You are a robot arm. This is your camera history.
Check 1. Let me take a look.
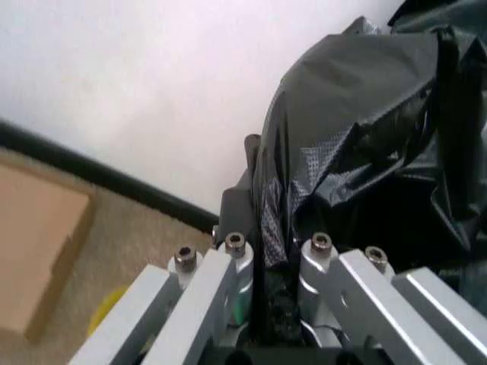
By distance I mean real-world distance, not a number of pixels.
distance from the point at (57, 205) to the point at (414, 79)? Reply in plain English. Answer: 0.50 m or so.
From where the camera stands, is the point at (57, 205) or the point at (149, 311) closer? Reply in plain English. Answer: The point at (149, 311) is nearer.
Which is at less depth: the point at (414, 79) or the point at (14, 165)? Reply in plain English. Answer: That would be the point at (414, 79).
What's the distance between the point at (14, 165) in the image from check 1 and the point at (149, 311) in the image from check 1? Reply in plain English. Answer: roughly 0.54 m
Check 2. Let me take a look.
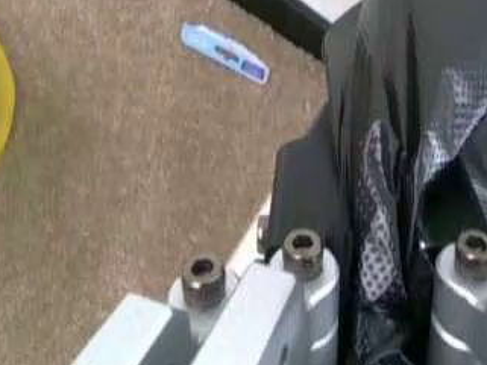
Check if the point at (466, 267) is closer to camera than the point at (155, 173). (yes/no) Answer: Yes.
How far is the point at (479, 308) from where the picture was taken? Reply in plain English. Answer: Depth: 0.08 m.
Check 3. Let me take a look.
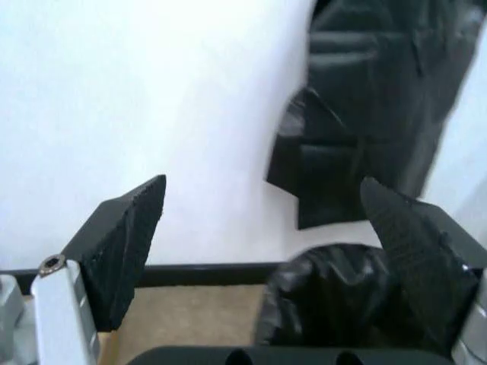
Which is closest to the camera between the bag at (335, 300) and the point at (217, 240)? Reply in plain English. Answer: I'd say the bag at (335, 300).
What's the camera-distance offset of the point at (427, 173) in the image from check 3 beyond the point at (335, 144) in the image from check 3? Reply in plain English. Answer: I'd say 0.10 m.
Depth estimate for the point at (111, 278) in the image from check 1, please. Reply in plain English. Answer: I'd say 0.44 m.
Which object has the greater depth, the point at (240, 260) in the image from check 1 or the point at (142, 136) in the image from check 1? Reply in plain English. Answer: The point at (142, 136) in the image from check 1 is further.
